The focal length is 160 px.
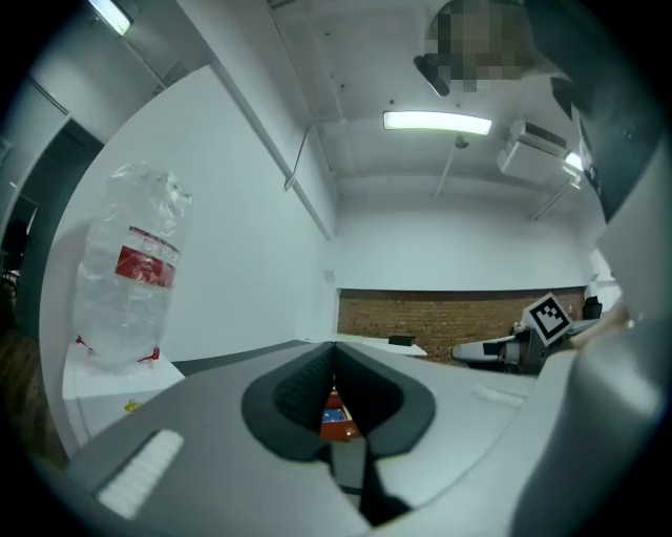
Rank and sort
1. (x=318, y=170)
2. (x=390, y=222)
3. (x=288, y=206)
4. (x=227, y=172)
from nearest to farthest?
1. (x=227, y=172)
2. (x=288, y=206)
3. (x=318, y=170)
4. (x=390, y=222)

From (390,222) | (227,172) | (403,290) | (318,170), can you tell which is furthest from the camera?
(390,222)

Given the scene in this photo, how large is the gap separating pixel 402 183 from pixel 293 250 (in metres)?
1.908

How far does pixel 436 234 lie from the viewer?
1.946 meters

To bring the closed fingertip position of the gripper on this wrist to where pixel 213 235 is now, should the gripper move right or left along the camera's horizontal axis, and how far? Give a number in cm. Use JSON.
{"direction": "left", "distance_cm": 54.9}

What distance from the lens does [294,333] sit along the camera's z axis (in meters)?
1.340

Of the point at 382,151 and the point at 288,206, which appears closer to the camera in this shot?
the point at 288,206

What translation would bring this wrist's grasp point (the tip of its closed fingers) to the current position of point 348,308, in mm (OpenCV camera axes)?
(231, 520, 2021)

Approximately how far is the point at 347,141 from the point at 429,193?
151.0 cm

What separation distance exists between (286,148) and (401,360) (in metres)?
1.397

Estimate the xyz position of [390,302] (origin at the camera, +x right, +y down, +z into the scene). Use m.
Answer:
(0.785, 0.470, 2.005)

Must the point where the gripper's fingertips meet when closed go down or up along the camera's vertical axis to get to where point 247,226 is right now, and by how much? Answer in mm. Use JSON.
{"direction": "up", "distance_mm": 289}

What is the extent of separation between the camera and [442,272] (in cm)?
180.5

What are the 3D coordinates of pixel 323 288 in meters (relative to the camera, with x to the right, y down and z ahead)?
(-0.087, 0.285, 2.052)

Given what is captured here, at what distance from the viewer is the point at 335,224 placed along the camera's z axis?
232.6cm

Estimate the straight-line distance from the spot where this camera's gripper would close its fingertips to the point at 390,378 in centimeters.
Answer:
5.3

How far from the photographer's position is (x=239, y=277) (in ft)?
2.629

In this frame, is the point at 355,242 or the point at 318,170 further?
the point at 355,242

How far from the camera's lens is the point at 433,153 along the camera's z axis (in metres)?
1.609

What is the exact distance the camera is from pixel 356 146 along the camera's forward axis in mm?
1755

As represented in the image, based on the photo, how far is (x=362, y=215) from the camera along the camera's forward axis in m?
2.323

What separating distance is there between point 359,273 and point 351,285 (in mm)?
202

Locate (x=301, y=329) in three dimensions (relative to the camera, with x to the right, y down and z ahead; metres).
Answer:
(-0.277, 0.609, 1.470)

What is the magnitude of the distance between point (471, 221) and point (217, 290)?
296.1 cm

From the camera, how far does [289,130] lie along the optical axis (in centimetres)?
103.4

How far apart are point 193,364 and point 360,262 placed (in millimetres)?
1976
